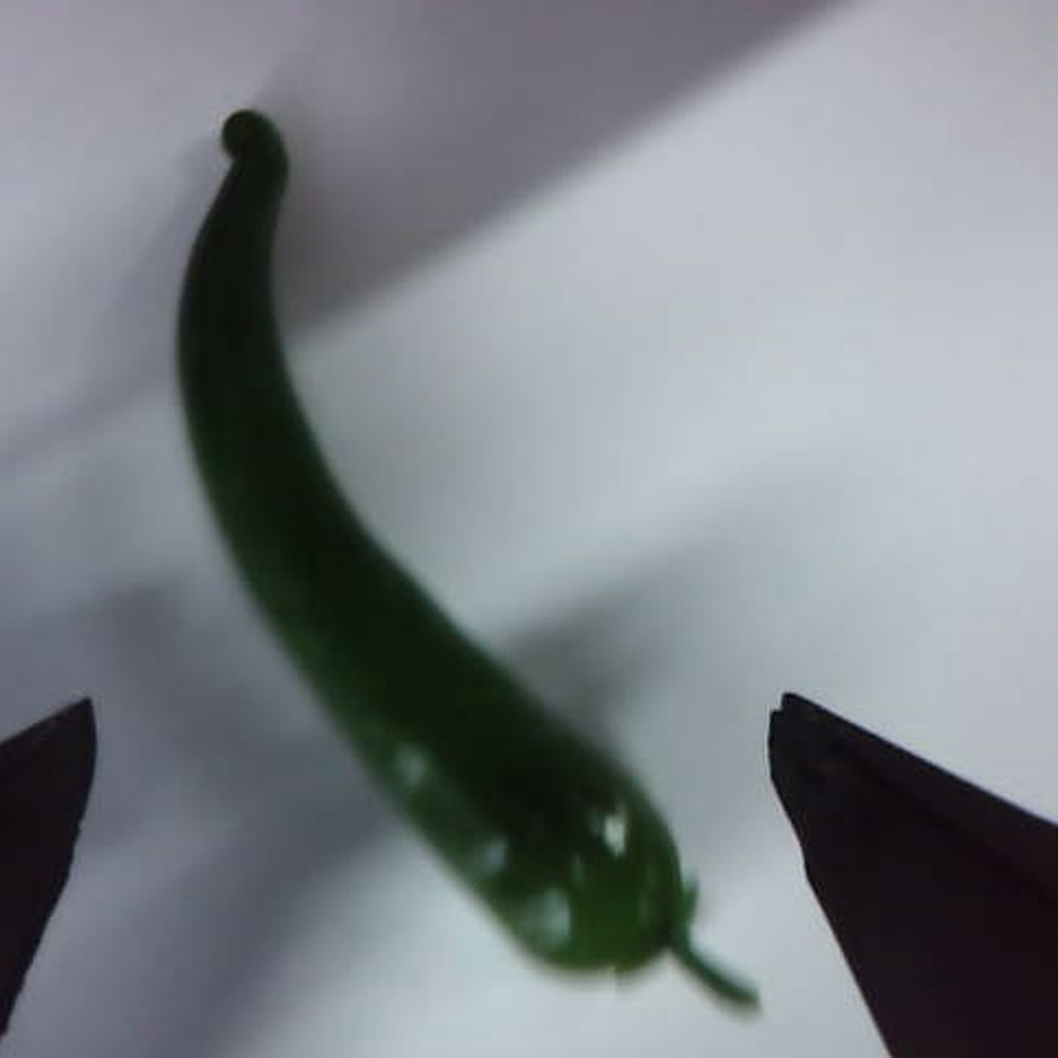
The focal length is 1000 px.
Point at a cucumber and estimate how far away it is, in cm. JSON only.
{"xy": [402, 640], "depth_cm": 16.3}
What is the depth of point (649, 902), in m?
0.16
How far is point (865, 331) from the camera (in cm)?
21.1
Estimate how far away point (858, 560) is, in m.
0.20
